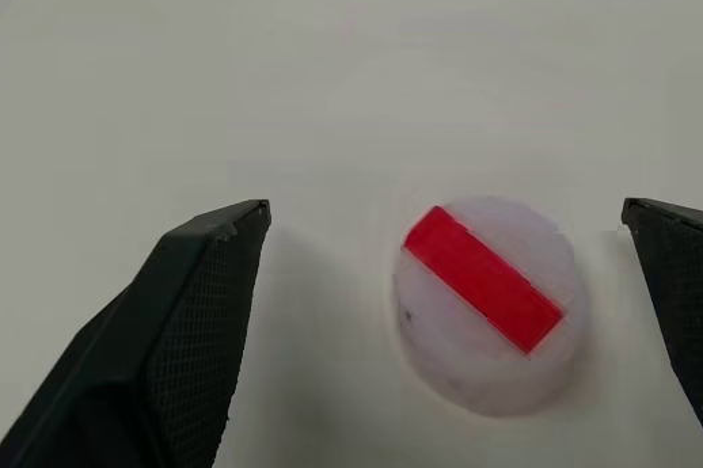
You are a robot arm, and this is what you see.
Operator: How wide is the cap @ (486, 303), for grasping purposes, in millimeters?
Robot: Something like 37 millimeters.
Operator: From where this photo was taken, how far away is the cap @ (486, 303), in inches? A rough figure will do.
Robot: The cap @ (486, 303) sits about 4 inches away.
